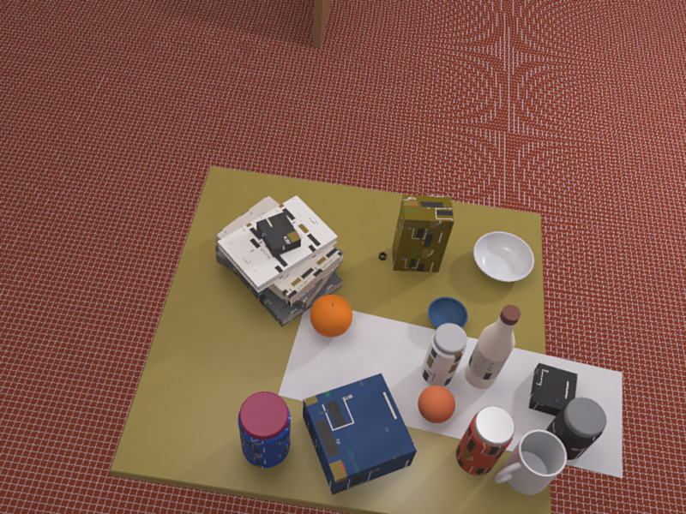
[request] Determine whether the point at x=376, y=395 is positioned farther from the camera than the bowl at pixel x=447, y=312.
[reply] No.
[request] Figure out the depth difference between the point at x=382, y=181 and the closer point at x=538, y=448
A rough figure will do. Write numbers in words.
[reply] One hundred twenty-two centimetres.
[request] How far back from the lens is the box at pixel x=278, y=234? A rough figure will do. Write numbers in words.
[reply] One hundred thirty-five centimetres.
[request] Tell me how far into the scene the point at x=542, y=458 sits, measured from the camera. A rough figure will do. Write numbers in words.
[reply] One hundred twenty-five centimetres.
